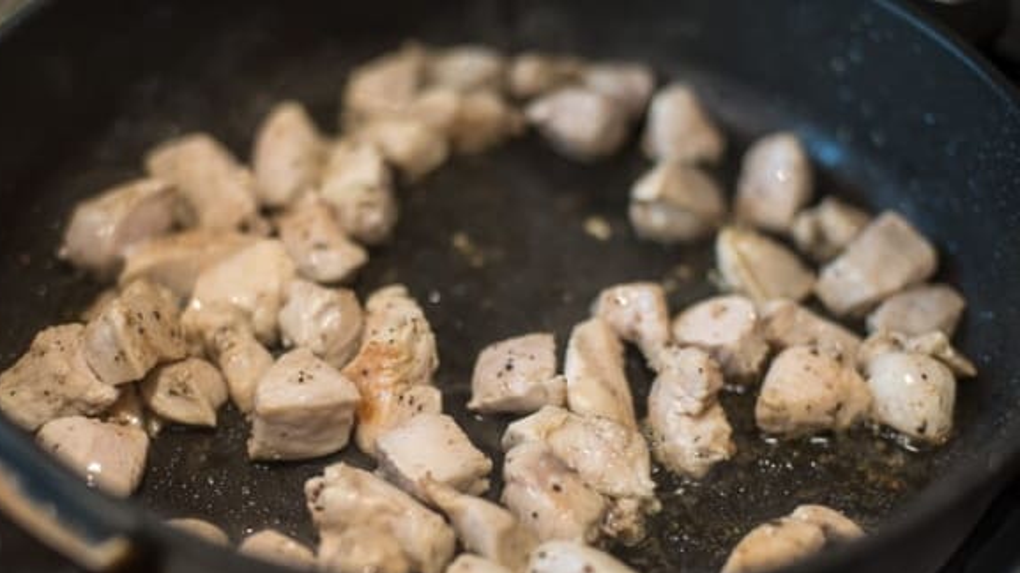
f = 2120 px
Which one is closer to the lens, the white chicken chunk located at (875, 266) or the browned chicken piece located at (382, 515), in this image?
Closer: the browned chicken piece

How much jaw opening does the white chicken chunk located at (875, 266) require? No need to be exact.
Roughly 0.02 meters.

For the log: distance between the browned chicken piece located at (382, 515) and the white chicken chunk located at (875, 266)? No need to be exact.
It comes to 0.18 meters.

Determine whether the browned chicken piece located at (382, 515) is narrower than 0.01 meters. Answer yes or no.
no

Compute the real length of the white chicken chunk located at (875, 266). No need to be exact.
My estimate is 0.03 meters.

